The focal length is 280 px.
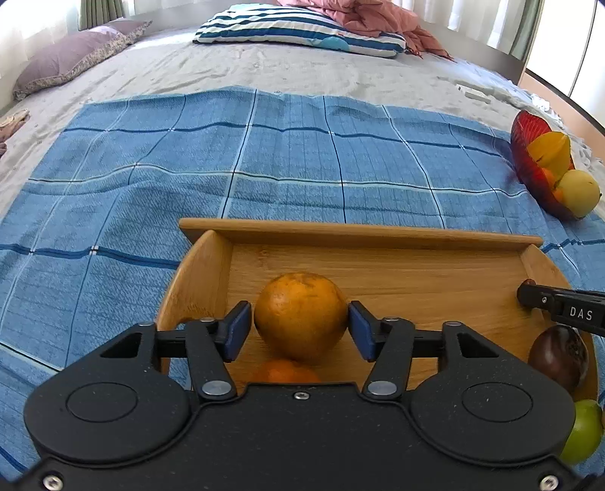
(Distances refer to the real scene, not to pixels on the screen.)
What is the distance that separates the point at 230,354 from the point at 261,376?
0.041m

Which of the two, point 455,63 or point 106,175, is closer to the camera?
point 106,175

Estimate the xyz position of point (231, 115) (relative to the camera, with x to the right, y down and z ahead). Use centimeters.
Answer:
(-9.3, -16.4, 34.5)

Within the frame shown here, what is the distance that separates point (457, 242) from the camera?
9.05 inches

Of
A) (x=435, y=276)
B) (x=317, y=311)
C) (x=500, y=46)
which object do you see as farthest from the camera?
(x=500, y=46)

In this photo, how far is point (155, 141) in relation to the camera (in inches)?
11.91

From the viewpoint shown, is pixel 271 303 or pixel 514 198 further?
pixel 514 198

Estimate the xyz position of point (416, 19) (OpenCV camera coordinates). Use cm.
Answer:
(51.0, -97.0, 89.1)

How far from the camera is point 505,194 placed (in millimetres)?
313

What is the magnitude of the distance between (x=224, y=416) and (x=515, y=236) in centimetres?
31.0

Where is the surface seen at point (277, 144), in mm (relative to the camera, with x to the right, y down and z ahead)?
(-27, -107, 311)

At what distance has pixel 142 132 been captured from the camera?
0.313 metres

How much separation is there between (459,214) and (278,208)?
19.8cm

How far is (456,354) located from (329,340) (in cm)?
7.8

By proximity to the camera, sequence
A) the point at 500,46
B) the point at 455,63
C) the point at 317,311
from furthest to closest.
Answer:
the point at 500,46 → the point at 455,63 → the point at 317,311

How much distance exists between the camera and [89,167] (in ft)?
0.865

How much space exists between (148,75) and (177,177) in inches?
19.19

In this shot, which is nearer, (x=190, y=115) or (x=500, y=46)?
(x=190, y=115)

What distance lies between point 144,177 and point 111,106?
0.820ft

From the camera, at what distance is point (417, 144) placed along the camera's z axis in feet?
1.184

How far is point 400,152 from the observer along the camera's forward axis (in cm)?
33.7

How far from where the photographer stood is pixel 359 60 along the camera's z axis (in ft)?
2.185

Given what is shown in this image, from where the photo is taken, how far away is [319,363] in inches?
6.53
